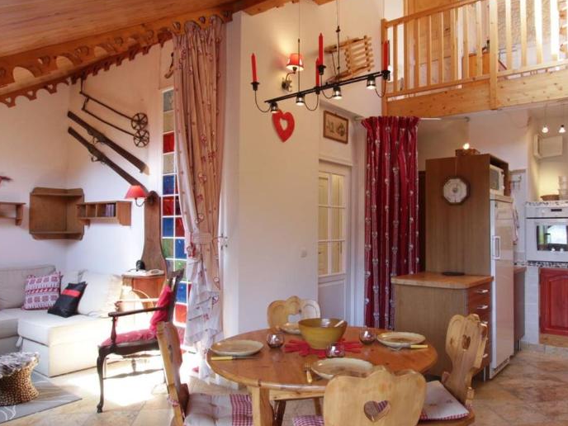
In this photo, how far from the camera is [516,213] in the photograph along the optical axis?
195 inches

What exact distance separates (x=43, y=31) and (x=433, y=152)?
181 inches

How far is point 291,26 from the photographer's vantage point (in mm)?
4198

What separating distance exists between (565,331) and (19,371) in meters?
5.25

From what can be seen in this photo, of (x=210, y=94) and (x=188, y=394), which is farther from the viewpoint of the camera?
(x=210, y=94)

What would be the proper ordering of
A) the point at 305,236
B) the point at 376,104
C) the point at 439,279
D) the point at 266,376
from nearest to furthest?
the point at 266,376 → the point at 439,279 → the point at 305,236 → the point at 376,104

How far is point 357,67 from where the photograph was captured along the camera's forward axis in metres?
4.69

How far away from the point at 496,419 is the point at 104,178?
4.76m

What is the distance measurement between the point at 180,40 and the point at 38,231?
130 inches

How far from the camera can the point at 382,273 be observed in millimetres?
4728

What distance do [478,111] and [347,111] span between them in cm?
137

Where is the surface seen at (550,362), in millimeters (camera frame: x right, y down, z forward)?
(2797, 1575, 4333)

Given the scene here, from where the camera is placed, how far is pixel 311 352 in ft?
7.06

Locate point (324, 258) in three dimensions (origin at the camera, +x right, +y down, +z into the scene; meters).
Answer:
(0.46, 0.51, 4.80)

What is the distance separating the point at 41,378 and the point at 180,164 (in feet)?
7.60

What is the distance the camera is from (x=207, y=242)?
366 cm

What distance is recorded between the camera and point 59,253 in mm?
5932

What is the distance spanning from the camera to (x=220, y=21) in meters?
3.80

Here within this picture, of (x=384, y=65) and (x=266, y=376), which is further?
(x=384, y=65)

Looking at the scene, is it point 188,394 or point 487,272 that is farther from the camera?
point 487,272

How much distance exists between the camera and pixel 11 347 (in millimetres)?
4617

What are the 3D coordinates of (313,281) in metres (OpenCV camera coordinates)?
(0.30, 0.68, 4.32)

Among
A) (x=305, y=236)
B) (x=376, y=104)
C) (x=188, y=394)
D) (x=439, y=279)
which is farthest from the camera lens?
(x=376, y=104)
